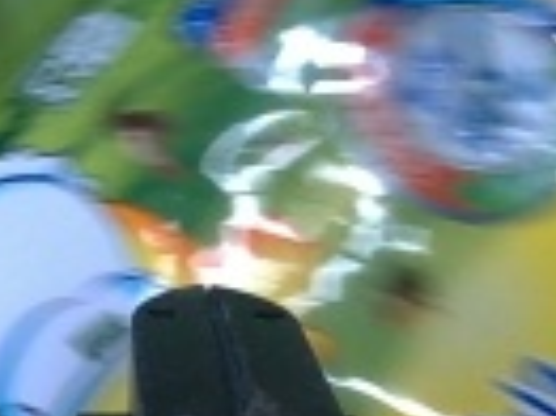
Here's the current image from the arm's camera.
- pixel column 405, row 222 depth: 13.5 cm
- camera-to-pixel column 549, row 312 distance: 13.2 cm
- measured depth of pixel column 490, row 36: 14.9 cm
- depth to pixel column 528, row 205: 14.0 cm
